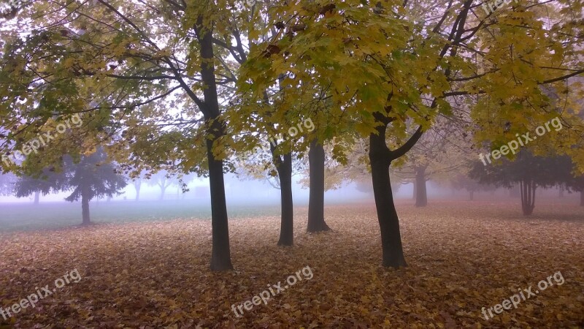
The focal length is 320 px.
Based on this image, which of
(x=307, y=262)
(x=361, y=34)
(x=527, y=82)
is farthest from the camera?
(x=307, y=262)

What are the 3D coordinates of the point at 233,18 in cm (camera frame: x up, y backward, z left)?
(380, -824, 151)

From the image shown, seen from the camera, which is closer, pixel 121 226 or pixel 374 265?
pixel 374 265

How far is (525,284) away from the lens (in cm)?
606

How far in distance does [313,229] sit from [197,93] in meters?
7.52

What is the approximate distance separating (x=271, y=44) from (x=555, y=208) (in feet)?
94.2

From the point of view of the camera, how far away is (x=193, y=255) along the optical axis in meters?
10.1

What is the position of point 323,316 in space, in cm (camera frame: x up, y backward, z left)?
(-245, -510, -50)

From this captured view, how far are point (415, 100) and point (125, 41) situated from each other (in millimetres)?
5779

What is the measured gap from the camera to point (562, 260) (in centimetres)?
772

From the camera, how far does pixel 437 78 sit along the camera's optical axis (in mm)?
5746

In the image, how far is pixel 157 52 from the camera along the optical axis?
6926mm

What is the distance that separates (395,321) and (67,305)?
19.0 ft

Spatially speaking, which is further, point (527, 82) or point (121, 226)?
point (121, 226)

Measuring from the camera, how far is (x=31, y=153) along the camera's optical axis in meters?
8.25

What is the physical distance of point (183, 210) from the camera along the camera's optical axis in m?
38.6

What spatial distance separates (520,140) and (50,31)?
11.0 metres

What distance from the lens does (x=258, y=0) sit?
32.2 feet

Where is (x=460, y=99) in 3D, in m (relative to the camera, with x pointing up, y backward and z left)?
(2.17, -10.59, -5.67)

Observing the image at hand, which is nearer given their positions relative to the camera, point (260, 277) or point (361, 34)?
point (361, 34)

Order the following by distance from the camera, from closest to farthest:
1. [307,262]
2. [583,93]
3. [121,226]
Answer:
1. [583,93]
2. [307,262]
3. [121,226]

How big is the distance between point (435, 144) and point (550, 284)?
17.6 metres

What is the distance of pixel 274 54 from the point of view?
10.6ft
